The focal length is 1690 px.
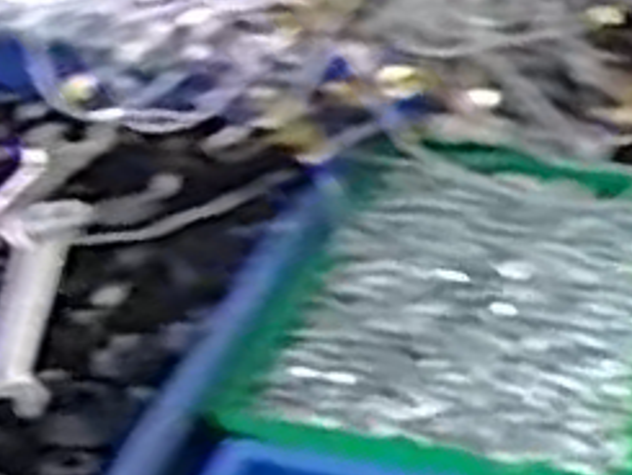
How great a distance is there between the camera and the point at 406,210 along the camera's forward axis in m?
0.790

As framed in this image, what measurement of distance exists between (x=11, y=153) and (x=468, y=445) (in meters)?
0.314

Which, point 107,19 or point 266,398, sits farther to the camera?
point 107,19

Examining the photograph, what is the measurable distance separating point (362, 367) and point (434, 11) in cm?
22.4

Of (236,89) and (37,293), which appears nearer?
(37,293)

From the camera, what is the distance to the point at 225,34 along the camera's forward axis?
33.92 inches

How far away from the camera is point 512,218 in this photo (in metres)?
0.788

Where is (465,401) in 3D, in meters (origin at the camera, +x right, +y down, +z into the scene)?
(0.061, 0.066, 0.685)

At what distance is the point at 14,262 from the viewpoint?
760mm

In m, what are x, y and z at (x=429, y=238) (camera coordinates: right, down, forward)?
(0.052, 0.001, 0.775)

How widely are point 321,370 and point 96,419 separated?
0.098m

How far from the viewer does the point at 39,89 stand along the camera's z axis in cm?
90.5

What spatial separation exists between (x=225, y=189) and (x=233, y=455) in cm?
19.0

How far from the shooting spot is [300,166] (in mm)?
802

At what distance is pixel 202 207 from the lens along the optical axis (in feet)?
2.616

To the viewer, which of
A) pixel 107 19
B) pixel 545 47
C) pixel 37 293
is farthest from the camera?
pixel 107 19

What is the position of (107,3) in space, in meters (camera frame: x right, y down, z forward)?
(-0.121, -0.136, 0.989)

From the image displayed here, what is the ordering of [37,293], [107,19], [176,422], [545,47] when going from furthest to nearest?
[107,19], [545,47], [37,293], [176,422]

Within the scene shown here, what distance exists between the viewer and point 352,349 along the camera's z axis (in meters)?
0.718

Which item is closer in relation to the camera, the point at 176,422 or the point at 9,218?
the point at 176,422

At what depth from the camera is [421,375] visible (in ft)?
2.316

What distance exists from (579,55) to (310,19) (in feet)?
0.442

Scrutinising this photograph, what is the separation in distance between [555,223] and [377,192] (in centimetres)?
8.6
